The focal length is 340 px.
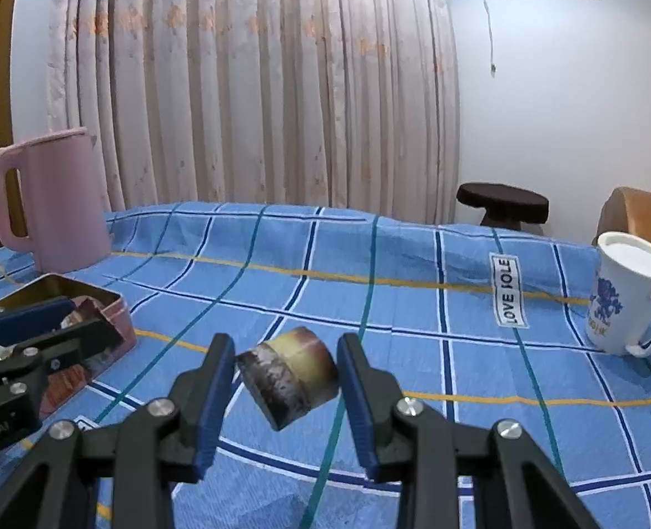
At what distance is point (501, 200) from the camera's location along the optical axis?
69.50 inches

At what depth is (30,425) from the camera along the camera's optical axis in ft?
0.23

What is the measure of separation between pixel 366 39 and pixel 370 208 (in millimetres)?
945

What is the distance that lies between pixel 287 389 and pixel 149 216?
0.49 m

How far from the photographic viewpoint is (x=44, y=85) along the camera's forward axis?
2.246 feet

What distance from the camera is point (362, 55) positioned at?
5.024ft

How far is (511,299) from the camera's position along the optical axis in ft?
1.09

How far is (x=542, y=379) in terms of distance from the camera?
22.7 centimetres

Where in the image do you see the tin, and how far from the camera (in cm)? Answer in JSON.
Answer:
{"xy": [115, 308], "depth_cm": 24.8}

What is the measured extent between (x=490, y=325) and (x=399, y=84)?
6.381 feet

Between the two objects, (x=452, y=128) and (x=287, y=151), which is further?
(x=452, y=128)

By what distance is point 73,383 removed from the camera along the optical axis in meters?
0.20

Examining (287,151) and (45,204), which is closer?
(45,204)

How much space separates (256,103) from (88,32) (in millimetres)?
719

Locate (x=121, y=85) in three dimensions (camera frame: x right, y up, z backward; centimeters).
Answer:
(-65.1, 59.1, -85.6)

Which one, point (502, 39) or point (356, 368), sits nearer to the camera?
point (356, 368)

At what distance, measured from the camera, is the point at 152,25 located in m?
0.86

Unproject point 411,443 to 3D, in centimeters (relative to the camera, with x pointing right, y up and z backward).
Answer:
(2.2, -4.2, -7.2)
